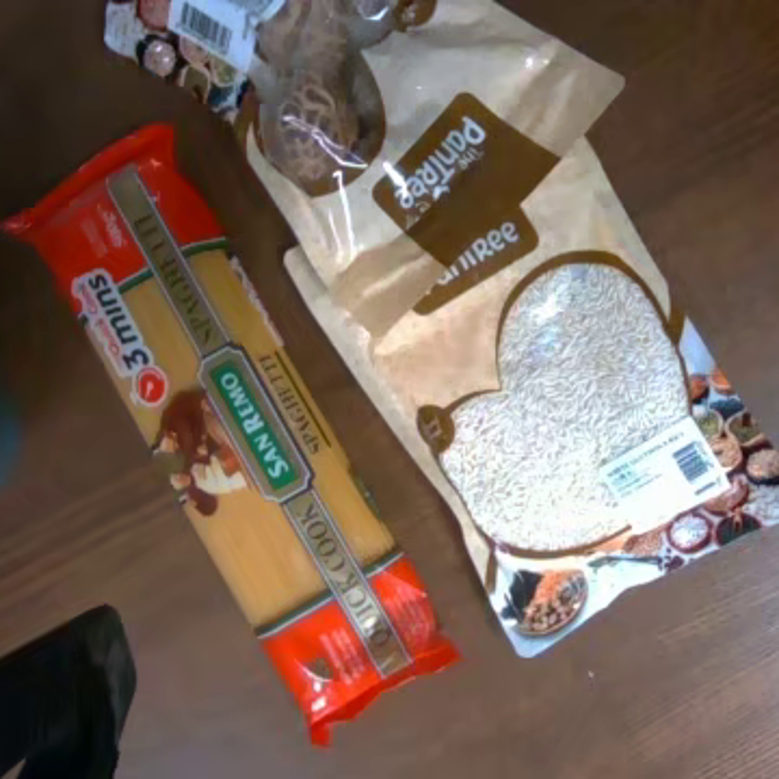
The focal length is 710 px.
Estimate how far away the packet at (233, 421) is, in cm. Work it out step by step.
True span ≈ 30.0 cm
Edges: (80, 167), (393, 686)
Span in pixels = √((393 − 80)² + (686 − 167)²) = 606 px
Depth = focal length × true span ÷ span in pixels = 710 × 30.0 ÷ 606 = 35.1 cm
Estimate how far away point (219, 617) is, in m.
0.379
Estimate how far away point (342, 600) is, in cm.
34.0
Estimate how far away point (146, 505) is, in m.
0.382
